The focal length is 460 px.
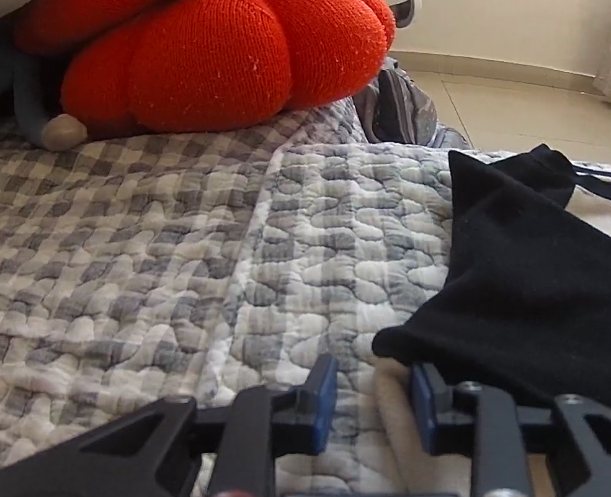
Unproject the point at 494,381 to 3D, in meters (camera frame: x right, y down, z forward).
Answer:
(0.062, 0.044, 0.140)

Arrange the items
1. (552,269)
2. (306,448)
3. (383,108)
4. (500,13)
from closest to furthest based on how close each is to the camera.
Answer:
(306,448), (552,269), (383,108), (500,13)

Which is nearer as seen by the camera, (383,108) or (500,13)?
(383,108)

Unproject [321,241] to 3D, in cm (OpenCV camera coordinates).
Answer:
(0.8, -0.3, 23.3)

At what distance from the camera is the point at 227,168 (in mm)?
299

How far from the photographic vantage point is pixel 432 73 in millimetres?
1989

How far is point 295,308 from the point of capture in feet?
0.642

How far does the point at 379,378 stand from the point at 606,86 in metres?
2.194

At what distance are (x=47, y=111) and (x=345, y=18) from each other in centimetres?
31.3

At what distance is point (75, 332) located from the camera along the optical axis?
201 millimetres

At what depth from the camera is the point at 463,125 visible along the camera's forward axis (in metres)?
1.479

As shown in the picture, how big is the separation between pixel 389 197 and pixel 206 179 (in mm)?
118

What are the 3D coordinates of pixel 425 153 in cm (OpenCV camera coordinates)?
(8.2, -6.6, 31.0)

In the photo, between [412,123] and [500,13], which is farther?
[500,13]

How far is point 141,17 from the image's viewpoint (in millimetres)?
359

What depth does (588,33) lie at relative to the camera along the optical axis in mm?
1750

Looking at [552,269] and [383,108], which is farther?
[383,108]

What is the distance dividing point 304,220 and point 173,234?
0.256 ft

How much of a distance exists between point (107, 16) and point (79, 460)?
39.6 centimetres

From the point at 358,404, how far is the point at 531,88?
216.7 centimetres

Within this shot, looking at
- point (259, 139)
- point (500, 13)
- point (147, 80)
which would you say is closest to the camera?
point (147, 80)

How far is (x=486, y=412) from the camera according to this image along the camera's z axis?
85mm

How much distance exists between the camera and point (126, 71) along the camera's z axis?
34.6 centimetres
